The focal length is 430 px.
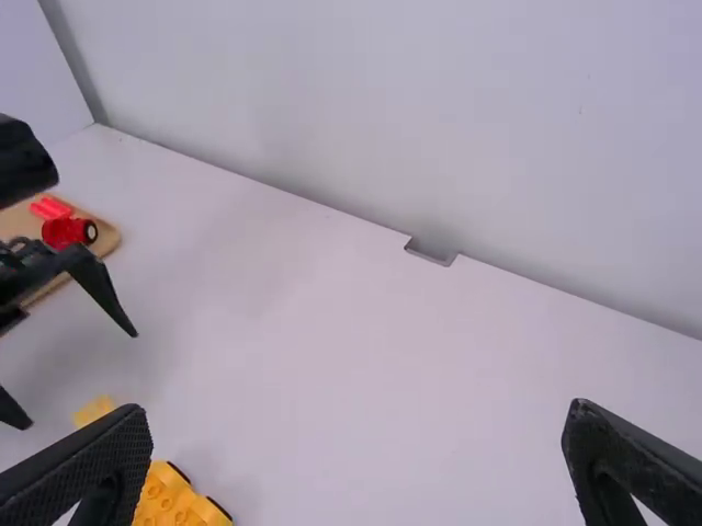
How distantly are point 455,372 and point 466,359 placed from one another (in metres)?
0.019

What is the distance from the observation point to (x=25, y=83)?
2.457 ft

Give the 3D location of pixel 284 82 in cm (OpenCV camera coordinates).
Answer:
(-9.0, -24.8, 57.3)

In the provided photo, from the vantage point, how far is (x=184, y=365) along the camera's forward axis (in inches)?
17.25

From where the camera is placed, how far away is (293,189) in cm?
69.0

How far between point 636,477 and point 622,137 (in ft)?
1.358

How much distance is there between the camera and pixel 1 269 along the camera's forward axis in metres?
0.306

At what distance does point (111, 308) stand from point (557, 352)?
0.418 meters

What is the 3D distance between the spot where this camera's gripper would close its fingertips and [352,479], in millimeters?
292

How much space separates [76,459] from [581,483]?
9.5 cm

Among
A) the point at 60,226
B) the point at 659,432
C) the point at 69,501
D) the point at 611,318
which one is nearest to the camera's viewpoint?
the point at 69,501

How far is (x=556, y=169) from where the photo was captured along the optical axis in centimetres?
44.6

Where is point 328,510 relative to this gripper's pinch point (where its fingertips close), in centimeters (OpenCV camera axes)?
(-1.9, 15.5, 24.1)

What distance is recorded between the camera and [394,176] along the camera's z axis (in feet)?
1.860

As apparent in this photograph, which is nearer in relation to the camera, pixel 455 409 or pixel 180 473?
pixel 180 473

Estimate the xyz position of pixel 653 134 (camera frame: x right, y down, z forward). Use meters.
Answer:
(0.269, -0.120, 0.381)

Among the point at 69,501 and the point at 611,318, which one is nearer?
the point at 69,501

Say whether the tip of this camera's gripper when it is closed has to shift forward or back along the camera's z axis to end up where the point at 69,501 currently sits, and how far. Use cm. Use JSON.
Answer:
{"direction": "back", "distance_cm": 2.5}

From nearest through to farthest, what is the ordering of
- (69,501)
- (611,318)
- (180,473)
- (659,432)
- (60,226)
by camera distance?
(69,501)
(180,473)
(659,432)
(611,318)
(60,226)

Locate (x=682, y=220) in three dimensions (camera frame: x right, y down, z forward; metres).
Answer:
(0.318, -0.046, 0.409)

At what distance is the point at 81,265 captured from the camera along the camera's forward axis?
325mm

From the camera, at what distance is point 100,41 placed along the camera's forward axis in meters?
0.737

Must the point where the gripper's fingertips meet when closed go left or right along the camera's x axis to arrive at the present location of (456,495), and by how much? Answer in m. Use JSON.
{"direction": "right", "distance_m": 0.083}

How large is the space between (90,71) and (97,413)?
703mm

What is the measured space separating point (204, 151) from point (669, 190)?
67.8 centimetres

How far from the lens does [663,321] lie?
478mm

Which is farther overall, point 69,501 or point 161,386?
point 161,386
